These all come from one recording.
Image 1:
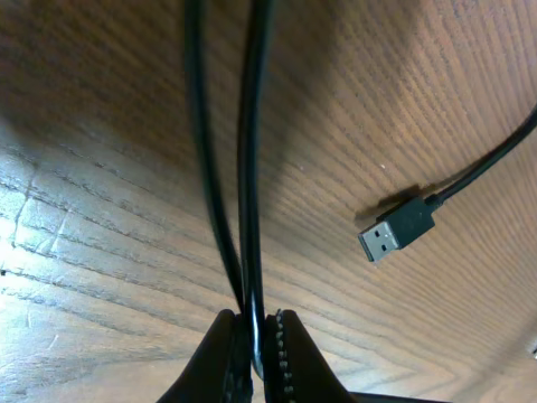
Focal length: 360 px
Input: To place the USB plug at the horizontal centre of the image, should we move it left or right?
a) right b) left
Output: b
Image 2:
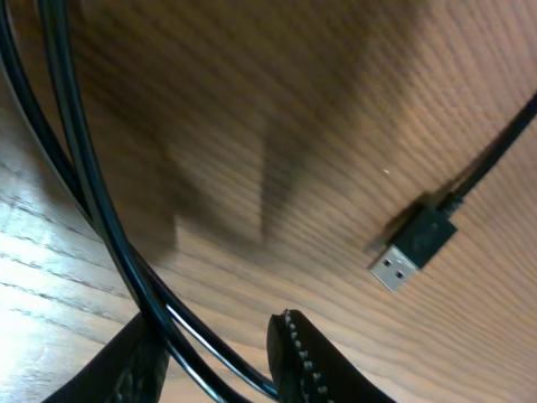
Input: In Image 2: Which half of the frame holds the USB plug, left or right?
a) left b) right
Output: b
